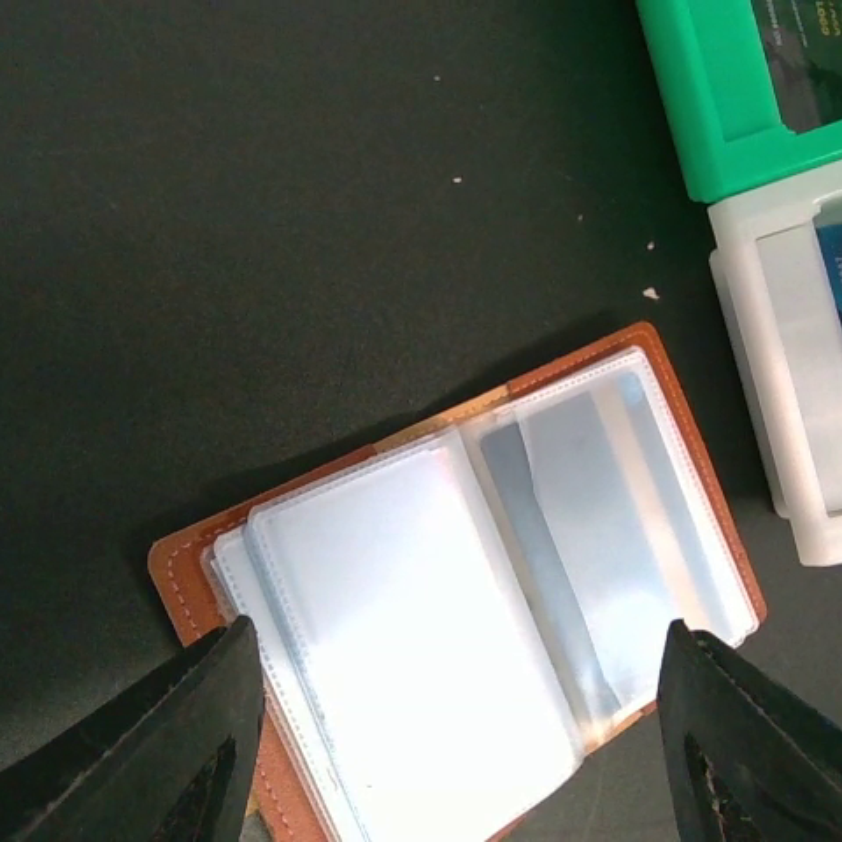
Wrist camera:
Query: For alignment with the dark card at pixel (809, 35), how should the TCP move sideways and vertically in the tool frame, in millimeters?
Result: right by 150, then up by 97
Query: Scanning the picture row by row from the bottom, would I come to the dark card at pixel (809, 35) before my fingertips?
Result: no
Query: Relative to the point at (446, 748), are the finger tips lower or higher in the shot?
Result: higher
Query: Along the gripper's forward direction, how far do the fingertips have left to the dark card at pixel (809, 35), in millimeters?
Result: 273
